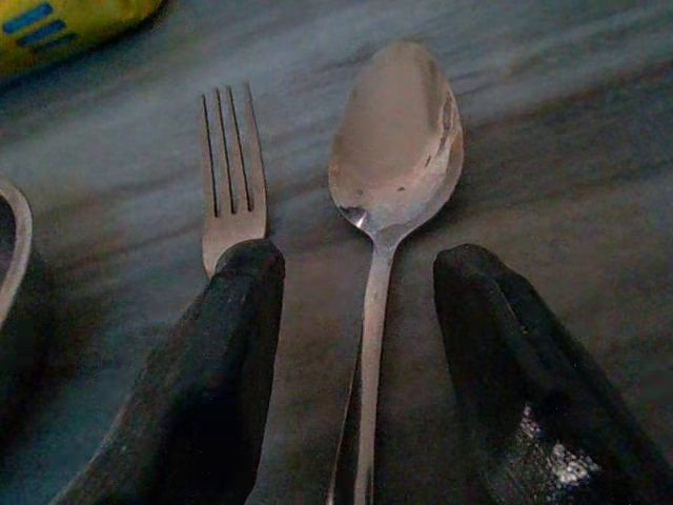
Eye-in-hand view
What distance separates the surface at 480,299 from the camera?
approx. 8.2 centimeters
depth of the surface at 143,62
approx. 25.1 centimeters
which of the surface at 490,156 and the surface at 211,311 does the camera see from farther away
the surface at 490,156
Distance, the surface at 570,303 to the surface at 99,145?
approx. 20.4 centimeters
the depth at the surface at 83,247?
approx. 15.3 centimeters
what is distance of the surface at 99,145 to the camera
approx. 20.0 centimeters
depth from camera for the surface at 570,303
approx. 8.8 centimeters
